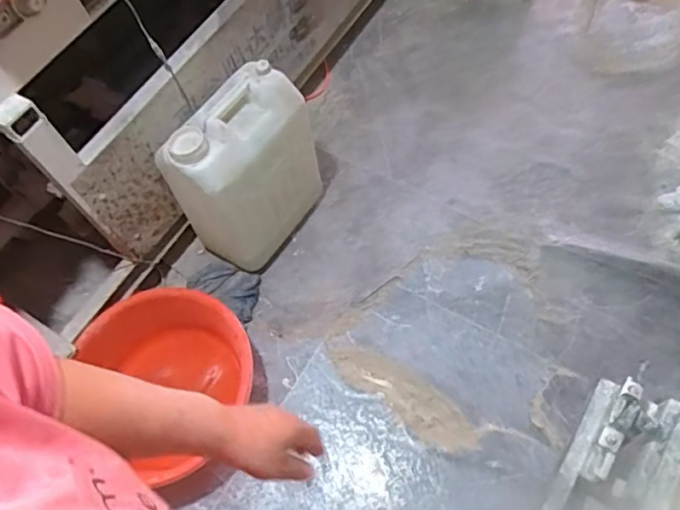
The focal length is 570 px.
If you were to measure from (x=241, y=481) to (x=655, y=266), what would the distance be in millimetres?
1123

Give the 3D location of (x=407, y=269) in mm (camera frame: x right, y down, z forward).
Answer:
(175, 37, 1471)

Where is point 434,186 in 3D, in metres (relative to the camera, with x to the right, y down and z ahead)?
(0.268, -0.195, 1.601)

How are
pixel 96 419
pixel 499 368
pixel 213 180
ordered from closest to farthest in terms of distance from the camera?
pixel 96 419, pixel 213 180, pixel 499 368

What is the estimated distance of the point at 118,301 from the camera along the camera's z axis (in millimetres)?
1354

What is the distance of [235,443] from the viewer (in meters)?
0.47

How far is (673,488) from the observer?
2.788ft

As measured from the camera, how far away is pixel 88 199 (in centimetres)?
117.1

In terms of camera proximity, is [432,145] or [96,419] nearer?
[96,419]

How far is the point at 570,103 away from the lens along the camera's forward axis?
1.72 metres

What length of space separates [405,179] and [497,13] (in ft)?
2.54

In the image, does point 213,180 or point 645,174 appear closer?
point 213,180

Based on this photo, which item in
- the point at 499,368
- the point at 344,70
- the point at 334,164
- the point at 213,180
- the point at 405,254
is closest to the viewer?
the point at 213,180

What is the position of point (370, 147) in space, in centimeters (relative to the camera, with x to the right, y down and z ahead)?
(9.3, -32.5, 170.3)

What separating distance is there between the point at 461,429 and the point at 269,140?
769 mm

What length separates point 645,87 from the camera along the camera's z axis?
1.72 meters

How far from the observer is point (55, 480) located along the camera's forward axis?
0.832 ft

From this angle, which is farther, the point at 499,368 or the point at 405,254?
the point at 405,254

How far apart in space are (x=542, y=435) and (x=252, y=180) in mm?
833

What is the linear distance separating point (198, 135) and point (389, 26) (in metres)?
1.08

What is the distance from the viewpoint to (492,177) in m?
1.60

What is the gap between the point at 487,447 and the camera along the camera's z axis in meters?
1.24

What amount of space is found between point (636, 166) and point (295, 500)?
49.20 inches
